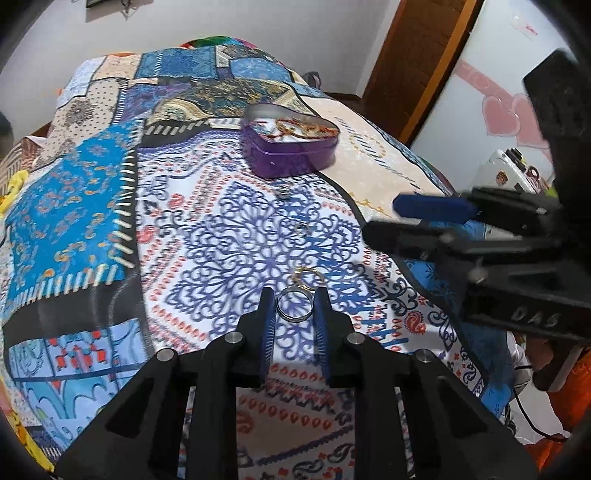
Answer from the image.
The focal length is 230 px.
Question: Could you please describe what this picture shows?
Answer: A black gripper reaches over a colourful patchwork-patterned cloth with several rings lying on it and an open container nearby, while another robotic arm is visible on the right.

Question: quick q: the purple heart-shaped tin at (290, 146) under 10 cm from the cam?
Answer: No.

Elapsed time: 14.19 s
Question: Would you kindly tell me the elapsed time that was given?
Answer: The elapsed time given is 14.19 s.

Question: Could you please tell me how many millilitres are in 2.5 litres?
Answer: 2,500 millilitres

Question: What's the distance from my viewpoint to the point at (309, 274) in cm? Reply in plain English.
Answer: That's 14.1 cm.

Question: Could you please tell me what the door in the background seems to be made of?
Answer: Brown wood

